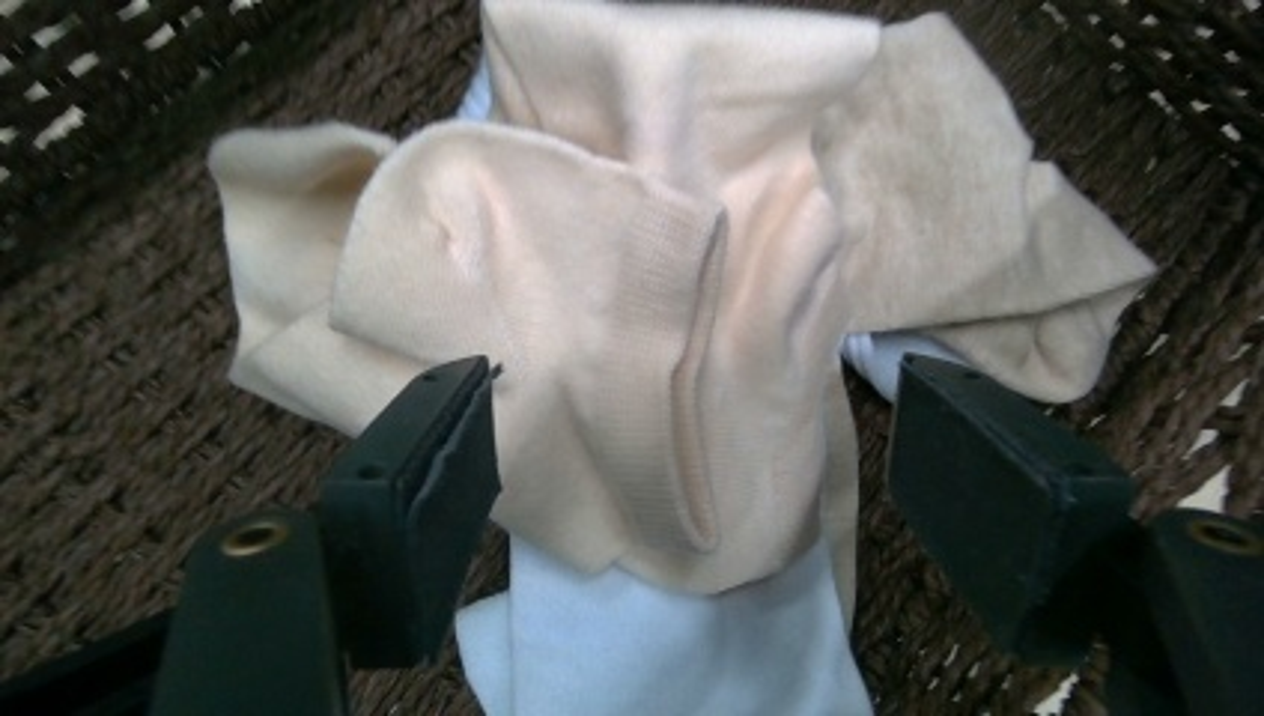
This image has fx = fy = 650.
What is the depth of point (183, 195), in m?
0.173
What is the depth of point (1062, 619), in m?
0.069
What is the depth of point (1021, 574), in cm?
7.0
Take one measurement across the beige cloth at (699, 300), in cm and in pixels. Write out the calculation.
Actual size ≈ 23.3 cm
Edge pixels: (234, 280), (1116, 318)
Size in the image = √((1116 − 234)² + (318 − 280)²) = 883 px
